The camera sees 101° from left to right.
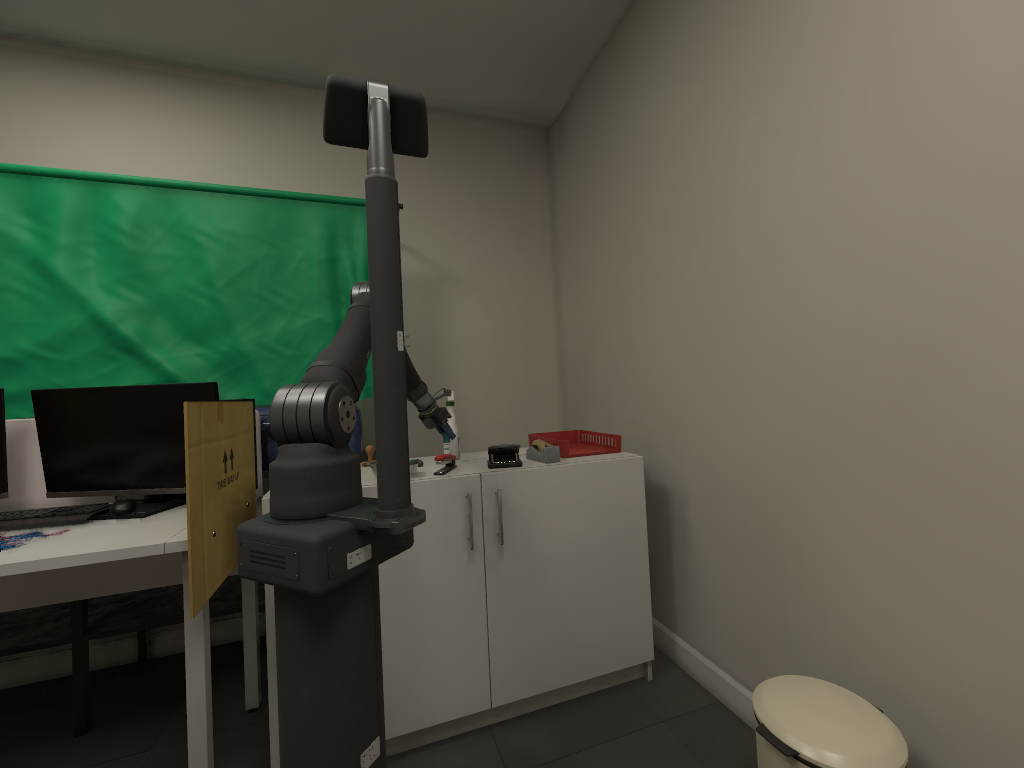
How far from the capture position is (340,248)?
5.657 feet

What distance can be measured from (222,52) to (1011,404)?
2838 millimetres

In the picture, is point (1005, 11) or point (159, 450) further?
point (159, 450)

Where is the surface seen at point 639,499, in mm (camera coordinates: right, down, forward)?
(452, 409, 1487)

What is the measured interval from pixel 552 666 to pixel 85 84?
2961 millimetres

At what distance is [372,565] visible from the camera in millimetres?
699

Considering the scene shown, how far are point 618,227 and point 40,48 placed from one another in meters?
2.531

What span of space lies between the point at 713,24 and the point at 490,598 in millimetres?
1928

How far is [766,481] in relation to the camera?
47.44 inches

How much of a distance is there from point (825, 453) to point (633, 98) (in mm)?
1527

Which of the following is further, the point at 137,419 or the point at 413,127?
the point at 137,419

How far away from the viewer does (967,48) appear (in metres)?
0.776

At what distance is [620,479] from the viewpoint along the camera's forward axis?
1465mm

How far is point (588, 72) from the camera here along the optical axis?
204.2 centimetres

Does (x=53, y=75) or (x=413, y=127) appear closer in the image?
(x=413, y=127)

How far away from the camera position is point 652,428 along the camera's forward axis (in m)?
1.682

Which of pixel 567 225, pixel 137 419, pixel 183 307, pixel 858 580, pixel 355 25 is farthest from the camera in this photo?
pixel 567 225

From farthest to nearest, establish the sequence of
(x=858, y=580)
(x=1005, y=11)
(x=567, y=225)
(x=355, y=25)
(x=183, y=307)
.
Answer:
(x=567, y=225) > (x=355, y=25) > (x=183, y=307) > (x=858, y=580) > (x=1005, y=11)

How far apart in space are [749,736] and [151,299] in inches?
95.67

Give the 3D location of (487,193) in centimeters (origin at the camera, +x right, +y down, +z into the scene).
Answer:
(-13.7, -106.7, 235.1)

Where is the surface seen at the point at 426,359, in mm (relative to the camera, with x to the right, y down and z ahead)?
(-449, -129, 2207)

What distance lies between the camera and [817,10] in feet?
3.359

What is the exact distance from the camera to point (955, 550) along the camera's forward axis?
81.9 cm
